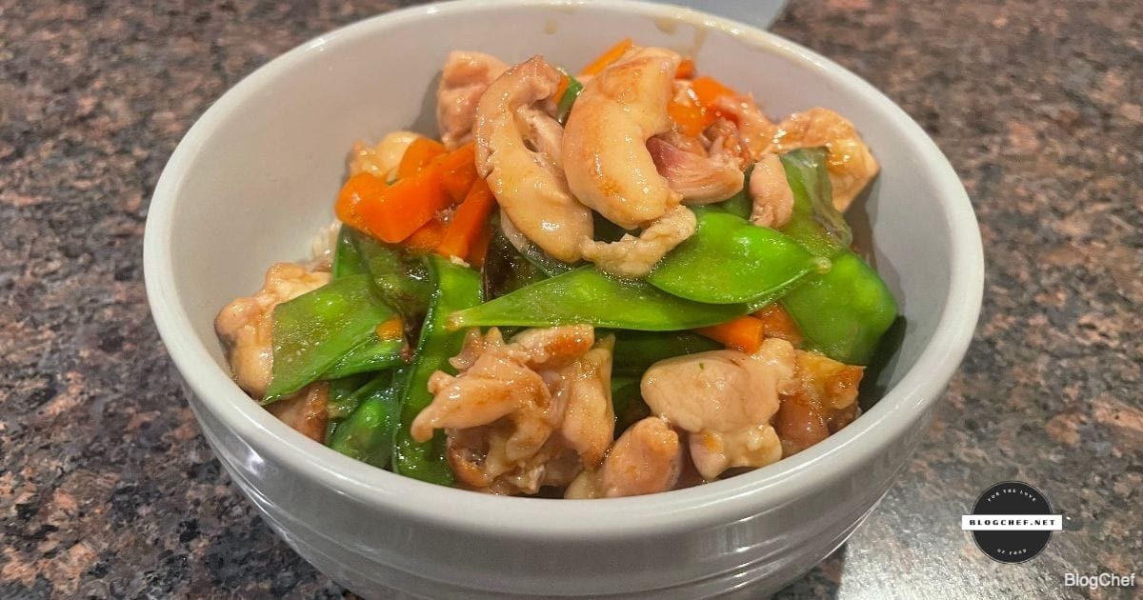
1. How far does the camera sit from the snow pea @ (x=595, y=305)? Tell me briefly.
It's 20.6 cm away.
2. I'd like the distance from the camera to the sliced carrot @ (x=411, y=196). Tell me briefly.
That's 23.2 cm.
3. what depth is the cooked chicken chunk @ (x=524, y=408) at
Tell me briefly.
Depth: 19.3 cm.
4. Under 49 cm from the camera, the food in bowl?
Yes
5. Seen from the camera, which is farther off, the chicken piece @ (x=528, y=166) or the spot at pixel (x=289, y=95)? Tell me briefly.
The spot at pixel (x=289, y=95) is the more distant one.
